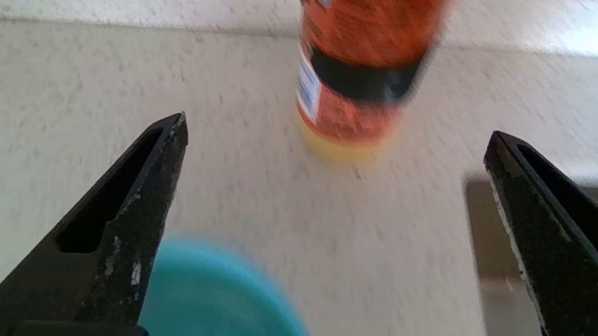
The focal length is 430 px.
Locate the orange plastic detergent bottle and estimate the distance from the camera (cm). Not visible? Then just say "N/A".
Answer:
(368, 33), 15 cm
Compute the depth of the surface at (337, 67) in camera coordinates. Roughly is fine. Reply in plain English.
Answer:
About 17 cm.
